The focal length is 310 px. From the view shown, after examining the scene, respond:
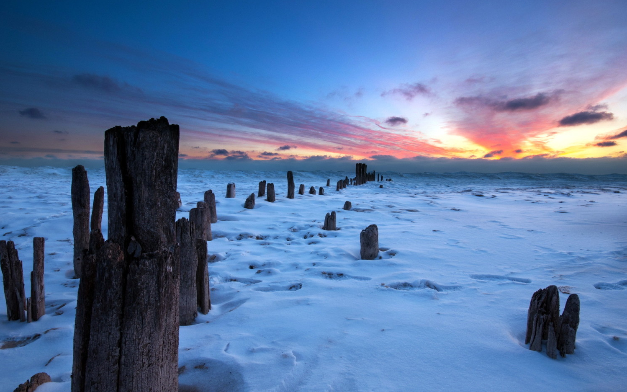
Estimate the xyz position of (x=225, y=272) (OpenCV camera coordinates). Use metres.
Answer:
(-1.30, 1.12, 4.62)

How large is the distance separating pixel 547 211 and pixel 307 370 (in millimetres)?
13602

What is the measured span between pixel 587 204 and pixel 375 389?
1768cm

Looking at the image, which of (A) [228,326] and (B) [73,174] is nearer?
(A) [228,326]

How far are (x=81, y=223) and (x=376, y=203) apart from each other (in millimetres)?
10816

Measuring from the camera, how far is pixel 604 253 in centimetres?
592

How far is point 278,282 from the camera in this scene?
4.21 metres

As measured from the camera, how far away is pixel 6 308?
3397 millimetres

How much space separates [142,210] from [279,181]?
41.7 metres

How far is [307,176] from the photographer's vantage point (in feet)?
199

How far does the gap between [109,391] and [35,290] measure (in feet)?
8.56

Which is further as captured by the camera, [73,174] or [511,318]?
[73,174]

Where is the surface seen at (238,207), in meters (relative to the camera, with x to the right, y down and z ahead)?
(-2.44, 0.38, 10.22)

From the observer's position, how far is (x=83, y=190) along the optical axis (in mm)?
4169

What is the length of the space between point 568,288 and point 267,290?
3899 millimetres

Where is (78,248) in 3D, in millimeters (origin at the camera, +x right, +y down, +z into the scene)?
(-3233, 730, 4283)

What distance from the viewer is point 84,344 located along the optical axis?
62.7 inches

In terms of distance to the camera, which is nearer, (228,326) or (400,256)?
(228,326)

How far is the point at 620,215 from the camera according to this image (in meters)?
11.0

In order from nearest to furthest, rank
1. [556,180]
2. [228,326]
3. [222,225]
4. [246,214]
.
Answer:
[228,326], [222,225], [246,214], [556,180]

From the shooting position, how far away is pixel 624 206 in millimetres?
13668

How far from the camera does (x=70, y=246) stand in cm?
604

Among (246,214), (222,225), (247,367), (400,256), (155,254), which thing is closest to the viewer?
(155,254)
